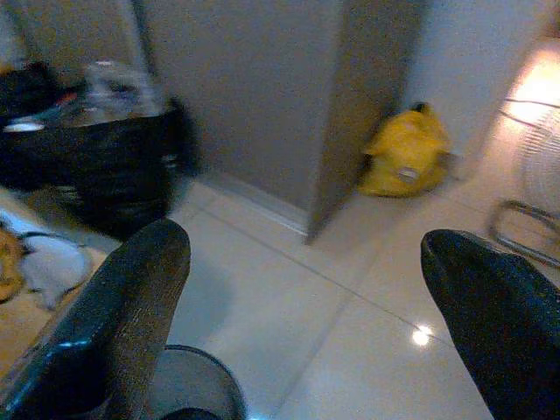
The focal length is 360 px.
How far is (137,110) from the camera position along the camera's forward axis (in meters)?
0.953

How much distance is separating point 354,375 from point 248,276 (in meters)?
0.344

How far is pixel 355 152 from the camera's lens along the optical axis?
1.012 m

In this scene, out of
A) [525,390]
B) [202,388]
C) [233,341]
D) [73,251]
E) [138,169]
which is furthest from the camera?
[138,169]

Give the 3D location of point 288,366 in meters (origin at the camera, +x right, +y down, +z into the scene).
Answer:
(0.023, 0.342, 0.782)

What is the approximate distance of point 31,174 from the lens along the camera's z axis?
3.380 ft

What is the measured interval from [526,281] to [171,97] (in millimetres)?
1115

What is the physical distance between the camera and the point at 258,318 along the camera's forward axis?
2.804 feet

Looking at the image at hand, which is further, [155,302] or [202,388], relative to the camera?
[202,388]

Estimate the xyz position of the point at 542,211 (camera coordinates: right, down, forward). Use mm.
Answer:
(780, 6, 1054)

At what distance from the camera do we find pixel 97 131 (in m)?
0.892

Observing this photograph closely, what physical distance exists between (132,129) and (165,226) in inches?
36.46

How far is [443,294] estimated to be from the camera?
0.093 metres

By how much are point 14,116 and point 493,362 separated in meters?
1.263

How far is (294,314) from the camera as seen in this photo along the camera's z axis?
864mm

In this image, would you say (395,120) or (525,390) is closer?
(525,390)

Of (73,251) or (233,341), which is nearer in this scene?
(73,251)

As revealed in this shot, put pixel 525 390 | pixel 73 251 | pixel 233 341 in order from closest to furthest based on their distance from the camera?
pixel 525 390
pixel 73 251
pixel 233 341

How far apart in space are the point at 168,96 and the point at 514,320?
111.9 cm

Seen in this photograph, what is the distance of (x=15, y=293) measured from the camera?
0.443 m

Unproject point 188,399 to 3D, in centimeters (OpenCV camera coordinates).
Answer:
(-16.3, 34.8, 65.7)

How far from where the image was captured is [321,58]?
0.718m
